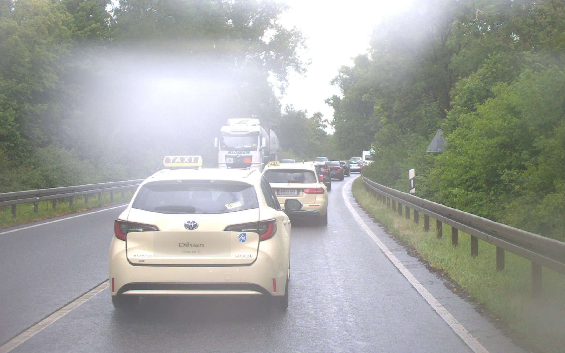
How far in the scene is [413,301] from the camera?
1103 cm

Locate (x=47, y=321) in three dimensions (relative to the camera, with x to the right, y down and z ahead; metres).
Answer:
(-2.26, 1.44, 9.79)

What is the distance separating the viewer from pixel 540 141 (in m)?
24.3

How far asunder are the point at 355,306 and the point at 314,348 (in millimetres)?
2427

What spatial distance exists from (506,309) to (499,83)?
23.2 m

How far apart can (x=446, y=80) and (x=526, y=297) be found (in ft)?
142

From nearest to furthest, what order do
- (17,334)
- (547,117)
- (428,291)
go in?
(17,334) → (428,291) → (547,117)

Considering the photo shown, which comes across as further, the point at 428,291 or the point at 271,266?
the point at 428,291

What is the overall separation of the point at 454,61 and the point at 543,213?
3324 cm

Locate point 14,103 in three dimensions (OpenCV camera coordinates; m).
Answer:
(-9.39, -2.44, 35.60)

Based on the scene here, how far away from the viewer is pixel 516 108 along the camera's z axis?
25.4m

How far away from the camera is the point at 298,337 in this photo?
355 inches

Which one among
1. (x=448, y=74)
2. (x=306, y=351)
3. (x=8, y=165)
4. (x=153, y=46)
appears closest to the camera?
(x=306, y=351)

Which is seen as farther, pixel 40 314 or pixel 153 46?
pixel 153 46

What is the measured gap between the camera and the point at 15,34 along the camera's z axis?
122 ft

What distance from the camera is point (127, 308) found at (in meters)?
9.54

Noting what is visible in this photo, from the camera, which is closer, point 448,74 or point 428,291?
point 428,291

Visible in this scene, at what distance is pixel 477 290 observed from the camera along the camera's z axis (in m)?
11.5

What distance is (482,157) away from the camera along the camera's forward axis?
84.7ft

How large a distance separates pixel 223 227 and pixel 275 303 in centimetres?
89

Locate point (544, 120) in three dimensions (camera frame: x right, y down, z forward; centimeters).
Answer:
(642, -126, 2450)

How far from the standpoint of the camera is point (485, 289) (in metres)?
11.4

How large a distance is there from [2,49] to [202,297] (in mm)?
28780
